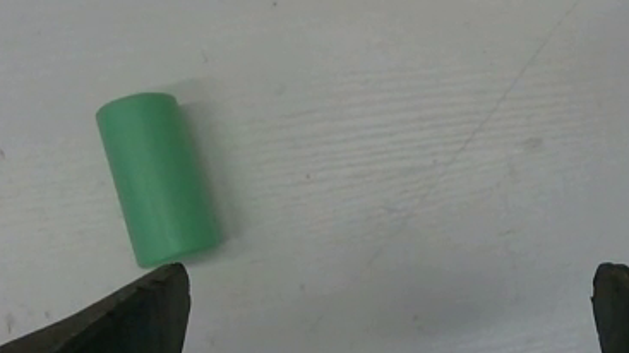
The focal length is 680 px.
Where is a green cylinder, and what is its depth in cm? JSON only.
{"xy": [165, 199], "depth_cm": 23.2}
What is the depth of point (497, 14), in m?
0.260
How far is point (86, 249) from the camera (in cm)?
25.5
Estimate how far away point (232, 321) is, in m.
0.253
